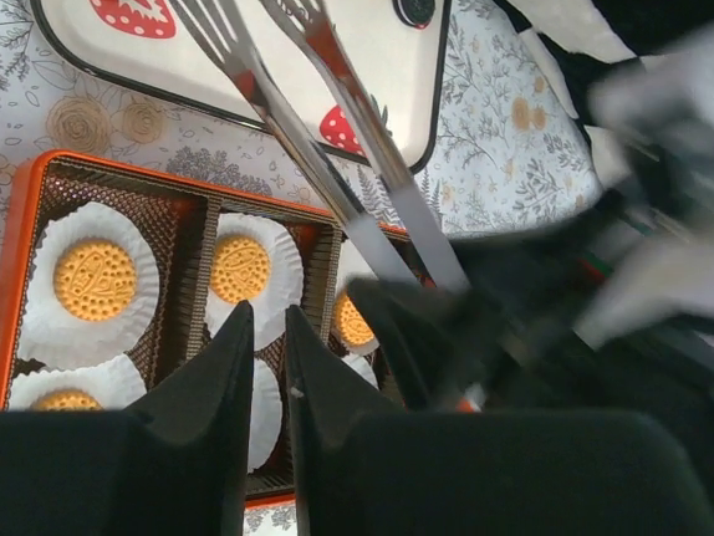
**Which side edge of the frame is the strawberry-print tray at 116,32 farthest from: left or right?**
right

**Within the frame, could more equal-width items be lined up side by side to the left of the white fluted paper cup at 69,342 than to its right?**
no

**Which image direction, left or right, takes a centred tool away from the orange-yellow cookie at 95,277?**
right

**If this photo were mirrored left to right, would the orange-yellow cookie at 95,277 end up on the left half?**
no

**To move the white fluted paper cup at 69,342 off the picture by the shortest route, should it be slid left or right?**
left

